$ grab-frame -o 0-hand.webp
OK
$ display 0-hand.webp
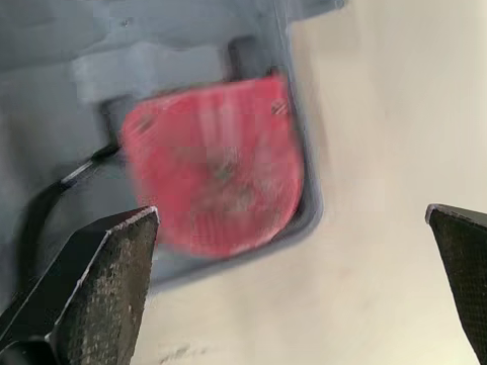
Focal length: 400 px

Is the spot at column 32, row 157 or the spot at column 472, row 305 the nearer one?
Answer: The spot at column 472, row 305
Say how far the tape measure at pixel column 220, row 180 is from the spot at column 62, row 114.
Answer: Around 6.1 cm
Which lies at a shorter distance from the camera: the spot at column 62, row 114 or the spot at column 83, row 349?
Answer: The spot at column 83, row 349
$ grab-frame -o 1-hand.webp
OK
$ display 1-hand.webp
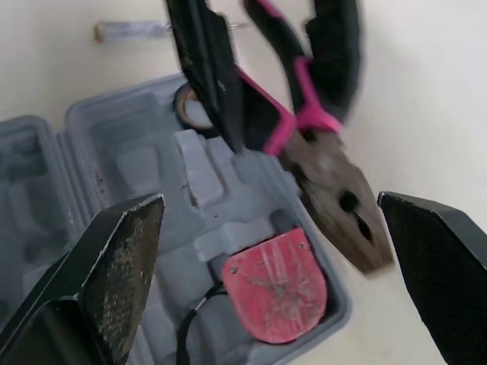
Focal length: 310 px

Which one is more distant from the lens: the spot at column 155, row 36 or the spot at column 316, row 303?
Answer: The spot at column 155, row 36
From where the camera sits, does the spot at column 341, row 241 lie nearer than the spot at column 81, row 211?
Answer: Yes
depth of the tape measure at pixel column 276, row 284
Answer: Around 18.4 cm
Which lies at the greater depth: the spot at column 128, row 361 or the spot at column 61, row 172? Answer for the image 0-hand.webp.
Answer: The spot at column 61, row 172
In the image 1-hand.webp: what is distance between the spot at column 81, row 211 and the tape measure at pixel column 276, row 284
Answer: Around 12.3 cm
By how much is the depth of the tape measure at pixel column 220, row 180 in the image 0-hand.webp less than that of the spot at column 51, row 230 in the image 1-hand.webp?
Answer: 5.2 cm
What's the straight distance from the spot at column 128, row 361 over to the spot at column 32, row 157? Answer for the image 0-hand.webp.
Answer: Around 9.1 cm
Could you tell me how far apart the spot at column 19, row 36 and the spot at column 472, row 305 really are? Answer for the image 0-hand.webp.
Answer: Around 15.6 cm
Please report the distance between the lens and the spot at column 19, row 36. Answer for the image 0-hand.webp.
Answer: Around 13.7 cm
